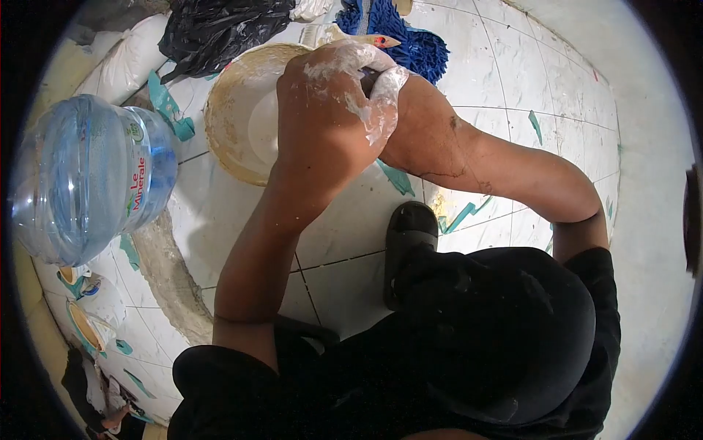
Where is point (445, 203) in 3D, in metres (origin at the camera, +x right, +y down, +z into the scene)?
(0.206, -0.041, 0.489)

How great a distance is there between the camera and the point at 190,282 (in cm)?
42.1

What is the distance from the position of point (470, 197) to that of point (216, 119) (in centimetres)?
53.5

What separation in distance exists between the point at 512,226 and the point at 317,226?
1.820ft

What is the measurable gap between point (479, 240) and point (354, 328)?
1.309ft

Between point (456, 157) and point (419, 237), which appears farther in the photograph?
point (419, 237)

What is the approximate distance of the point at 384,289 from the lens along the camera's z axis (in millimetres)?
507

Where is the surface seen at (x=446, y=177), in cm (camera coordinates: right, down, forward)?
(6.8, -3.4, 16.0)

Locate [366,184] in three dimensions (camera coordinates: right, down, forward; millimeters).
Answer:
(21, -73, 445)

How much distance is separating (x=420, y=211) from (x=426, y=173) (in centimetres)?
29.5

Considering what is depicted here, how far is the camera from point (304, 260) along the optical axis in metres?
0.47

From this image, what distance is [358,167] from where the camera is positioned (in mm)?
133

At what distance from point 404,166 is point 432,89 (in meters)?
0.07

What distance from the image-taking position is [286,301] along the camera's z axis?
48.4cm

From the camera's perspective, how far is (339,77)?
0.329ft

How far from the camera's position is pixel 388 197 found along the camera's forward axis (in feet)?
1.51

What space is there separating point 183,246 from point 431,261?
56.4 cm

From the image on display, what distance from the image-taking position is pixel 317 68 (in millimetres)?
98

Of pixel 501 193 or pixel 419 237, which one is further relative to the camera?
pixel 419 237

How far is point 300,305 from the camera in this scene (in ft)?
1.62
